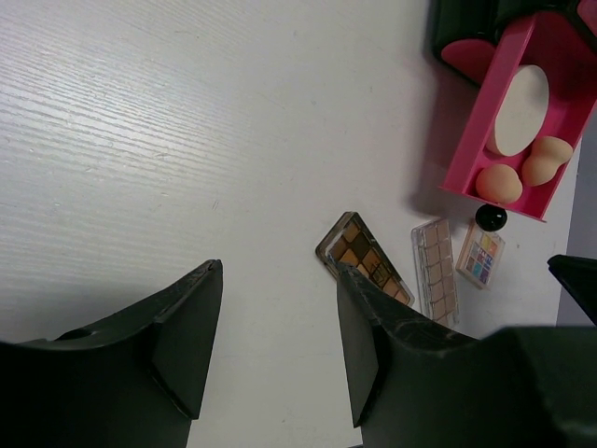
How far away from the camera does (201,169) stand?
0.26 meters

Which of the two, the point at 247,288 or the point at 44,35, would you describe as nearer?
the point at 44,35

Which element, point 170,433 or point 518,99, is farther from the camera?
point 518,99

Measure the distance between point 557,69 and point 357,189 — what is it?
0.820 feet

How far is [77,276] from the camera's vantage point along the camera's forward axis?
0.22 m

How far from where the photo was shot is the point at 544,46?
338mm

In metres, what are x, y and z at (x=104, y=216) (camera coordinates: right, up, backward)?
(-0.115, 0.007, -0.223)

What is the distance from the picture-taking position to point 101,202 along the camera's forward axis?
221mm

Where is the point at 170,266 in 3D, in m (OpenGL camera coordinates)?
(-0.082, -0.026, -0.247)

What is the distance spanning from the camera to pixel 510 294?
52.1 centimetres

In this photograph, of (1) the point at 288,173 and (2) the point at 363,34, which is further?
(2) the point at 363,34

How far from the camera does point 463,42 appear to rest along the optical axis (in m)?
0.35

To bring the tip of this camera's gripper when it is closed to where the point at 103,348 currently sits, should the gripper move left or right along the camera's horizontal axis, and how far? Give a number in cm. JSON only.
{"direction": "left", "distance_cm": 2.6}

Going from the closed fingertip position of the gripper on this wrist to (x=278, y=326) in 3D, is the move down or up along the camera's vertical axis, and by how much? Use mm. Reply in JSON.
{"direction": "down", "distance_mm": 64}

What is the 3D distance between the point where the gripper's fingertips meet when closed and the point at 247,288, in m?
0.14

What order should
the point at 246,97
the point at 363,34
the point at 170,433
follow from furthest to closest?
the point at 363,34 → the point at 246,97 → the point at 170,433

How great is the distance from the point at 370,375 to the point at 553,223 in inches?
25.76

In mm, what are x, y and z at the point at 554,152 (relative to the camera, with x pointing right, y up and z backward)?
(284, 81, -390)

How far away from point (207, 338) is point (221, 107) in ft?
0.61

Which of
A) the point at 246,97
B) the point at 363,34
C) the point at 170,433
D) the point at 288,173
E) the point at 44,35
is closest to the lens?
the point at 170,433

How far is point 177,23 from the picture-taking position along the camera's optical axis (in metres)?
0.24

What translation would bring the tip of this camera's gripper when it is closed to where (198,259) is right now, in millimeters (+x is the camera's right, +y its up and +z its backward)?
(-60, -5, -109)

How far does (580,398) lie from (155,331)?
7.3 centimetres

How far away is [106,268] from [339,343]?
0.21 metres

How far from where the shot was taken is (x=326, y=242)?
0.32 meters

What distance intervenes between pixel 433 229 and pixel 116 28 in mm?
333

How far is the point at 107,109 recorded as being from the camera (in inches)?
8.66
